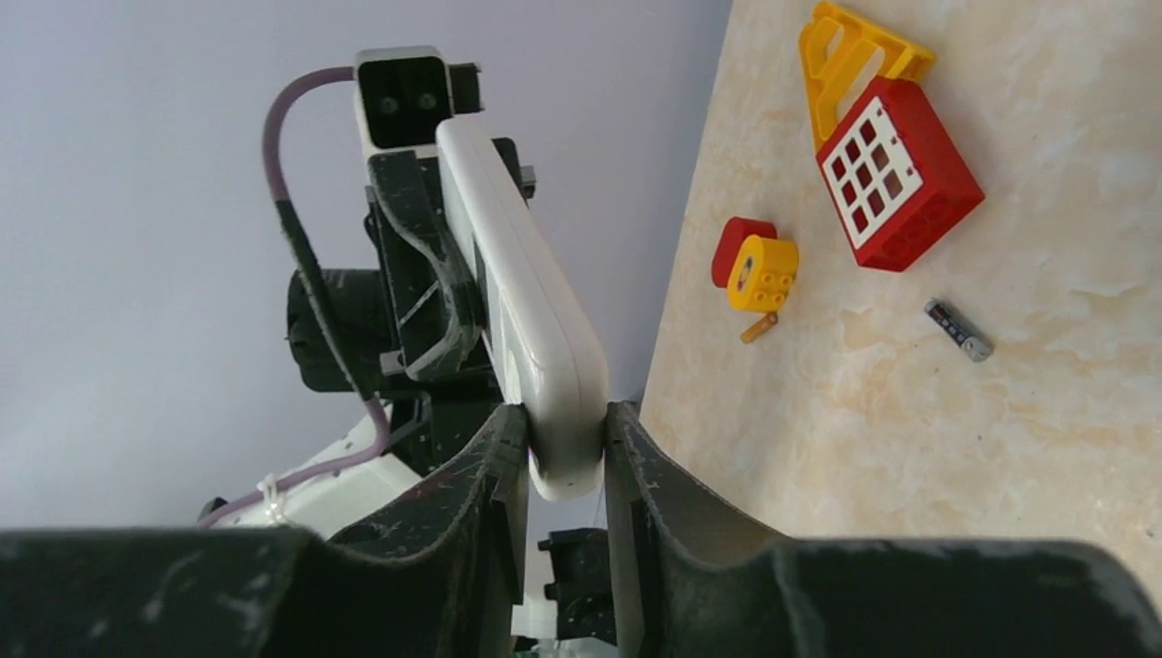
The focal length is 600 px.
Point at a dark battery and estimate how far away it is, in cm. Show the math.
Position in the image: (966, 336)
Endpoints: (930, 301), (985, 356)
Size in the image = √((985 − 930)² + (356 − 301)²) = 78 px
Actual size ≈ 4.1 cm
Distance from the camera = focal length × actual size / size in the image = 600 × 4.1 / 78 = 31.5 cm
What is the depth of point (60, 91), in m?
0.568
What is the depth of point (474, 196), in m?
0.170
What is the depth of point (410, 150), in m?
0.262
